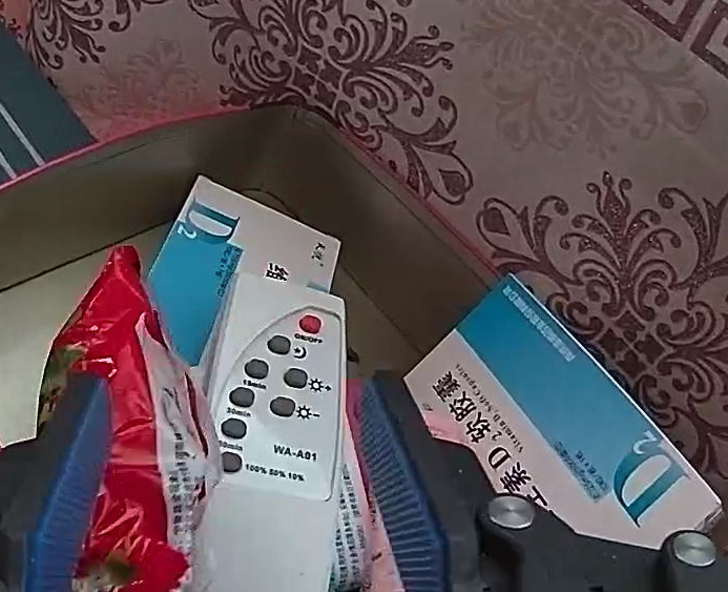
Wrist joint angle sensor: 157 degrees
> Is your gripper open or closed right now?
Your gripper is open, with a clear gap between its two jaws.
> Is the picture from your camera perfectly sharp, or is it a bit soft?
It is a bit soft, with the fine print hard to read.
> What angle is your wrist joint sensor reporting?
Your wrist joint sensor is reporting 157 degrees.
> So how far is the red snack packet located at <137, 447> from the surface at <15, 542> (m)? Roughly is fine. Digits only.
0.05
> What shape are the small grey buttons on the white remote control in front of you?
Rounded ovals
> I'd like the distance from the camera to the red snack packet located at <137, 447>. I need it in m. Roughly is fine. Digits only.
0.11
